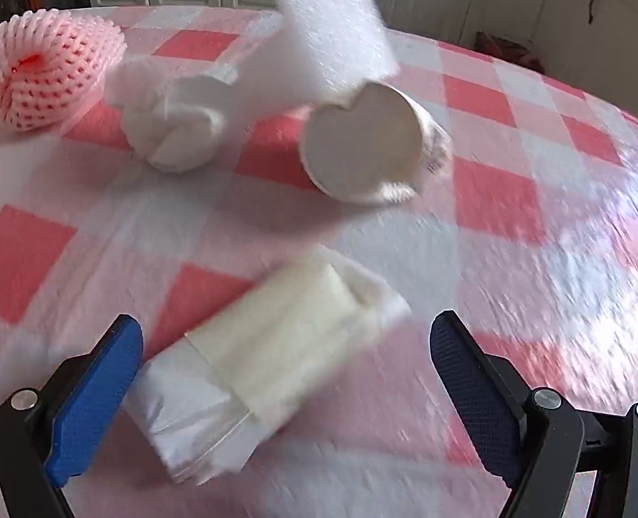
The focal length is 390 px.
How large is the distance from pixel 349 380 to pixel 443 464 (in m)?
0.047

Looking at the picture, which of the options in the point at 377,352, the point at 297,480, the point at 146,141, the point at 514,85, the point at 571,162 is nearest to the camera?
the point at 297,480

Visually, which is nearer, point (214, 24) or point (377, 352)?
point (377, 352)

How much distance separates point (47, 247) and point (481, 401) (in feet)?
0.584

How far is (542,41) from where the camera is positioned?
44.59 inches

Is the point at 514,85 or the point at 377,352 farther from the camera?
the point at 514,85

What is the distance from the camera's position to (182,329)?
13.7 cm

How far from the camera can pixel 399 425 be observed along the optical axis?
0.414 feet

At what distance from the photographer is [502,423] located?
7.4 cm

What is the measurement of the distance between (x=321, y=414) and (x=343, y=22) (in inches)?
6.06

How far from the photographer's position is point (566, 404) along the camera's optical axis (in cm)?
7.2

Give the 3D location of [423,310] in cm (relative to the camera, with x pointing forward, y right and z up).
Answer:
(15.5, 4.2, -2.2)

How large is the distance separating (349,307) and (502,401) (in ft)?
0.178

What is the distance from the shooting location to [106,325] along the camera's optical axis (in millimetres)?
133

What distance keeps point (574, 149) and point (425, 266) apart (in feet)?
0.627

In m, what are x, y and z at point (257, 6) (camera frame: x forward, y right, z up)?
(1.369, -0.241, 1.048)

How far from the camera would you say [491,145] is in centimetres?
22.9

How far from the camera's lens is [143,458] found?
0.355 ft

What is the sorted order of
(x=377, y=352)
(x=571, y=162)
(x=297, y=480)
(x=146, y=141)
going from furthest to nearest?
(x=571, y=162) > (x=146, y=141) > (x=377, y=352) > (x=297, y=480)

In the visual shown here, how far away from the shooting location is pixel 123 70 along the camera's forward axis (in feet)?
0.578

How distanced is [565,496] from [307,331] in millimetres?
80

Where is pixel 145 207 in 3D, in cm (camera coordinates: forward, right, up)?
(16.8, -8.0, 2.3)

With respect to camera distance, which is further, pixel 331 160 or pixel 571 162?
pixel 571 162
